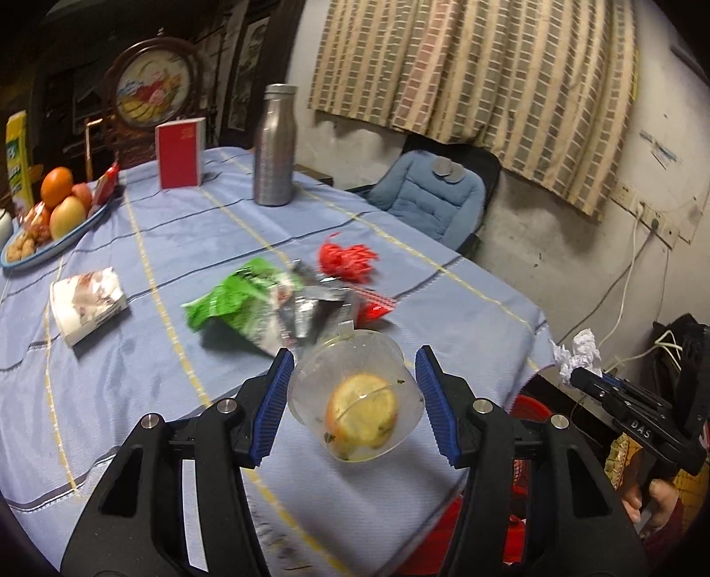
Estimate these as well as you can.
Question: Work out how far pixel <443, 217> is from the camera's viewpoint. Reply in plain English.
Answer: Looks like 101.8 centimetres.

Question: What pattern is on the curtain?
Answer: The curtain has columns of small dark rectangles on a lighter beige background.

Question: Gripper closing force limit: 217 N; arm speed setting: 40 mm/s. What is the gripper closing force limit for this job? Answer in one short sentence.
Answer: The gripper closing force limit is 217 N.

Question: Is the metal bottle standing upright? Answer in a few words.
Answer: Yes, it is upright.

Question: need distance pixel <448, 153> to the green snack wrapper at <231, 297>
Reply in plain English.
Answer: Straight line: 104.8 centimetres.

Question: Measure the blue tablecloth at <155, 355> to the spot at <179, 153>, straight line. Reply in plain English.
Answer: About 44.7 centimetres.

Question: What is the Euclidean distance between the steel bottle at <273, 147> and pixel <446, 145>? Reply in plain English.
Answer: They're about 83.4 centimetres apart.

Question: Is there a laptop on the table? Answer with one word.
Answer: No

